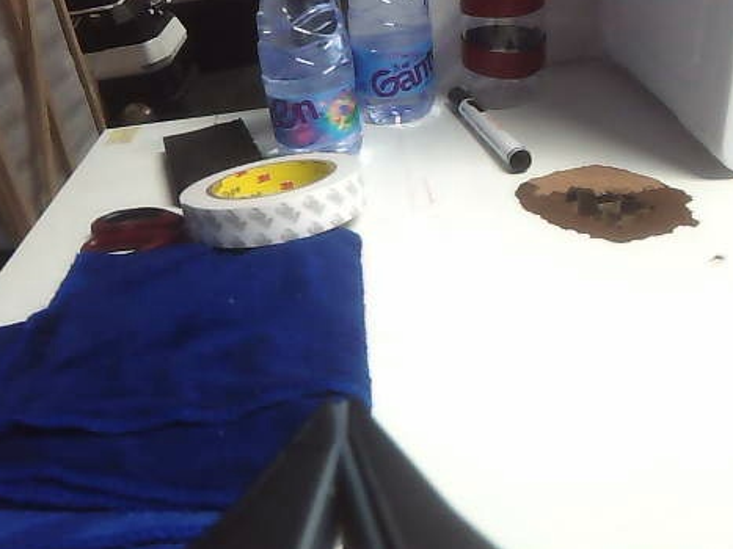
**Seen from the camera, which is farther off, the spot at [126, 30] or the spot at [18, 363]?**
spot at [126, 30]

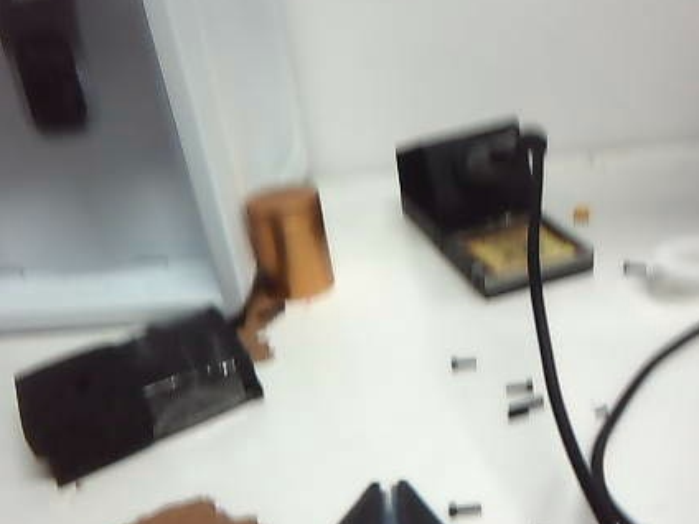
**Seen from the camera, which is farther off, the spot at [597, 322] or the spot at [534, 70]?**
spot at [534, 70]

